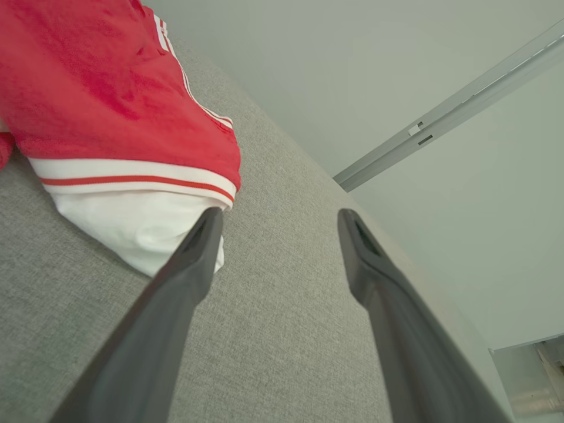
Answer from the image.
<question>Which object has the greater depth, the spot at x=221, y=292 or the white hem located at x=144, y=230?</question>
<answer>spot at x=221, y=292</answer>
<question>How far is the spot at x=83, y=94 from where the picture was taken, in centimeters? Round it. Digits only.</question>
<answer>14</answer>
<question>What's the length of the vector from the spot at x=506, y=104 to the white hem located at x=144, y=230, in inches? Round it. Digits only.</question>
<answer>31</answer>
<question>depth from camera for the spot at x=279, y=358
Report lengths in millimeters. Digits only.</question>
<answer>204</answer>
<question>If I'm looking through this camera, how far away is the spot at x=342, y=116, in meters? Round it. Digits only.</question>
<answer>0.69</answer>
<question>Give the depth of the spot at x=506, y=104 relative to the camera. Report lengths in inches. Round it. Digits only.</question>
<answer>25</answer>
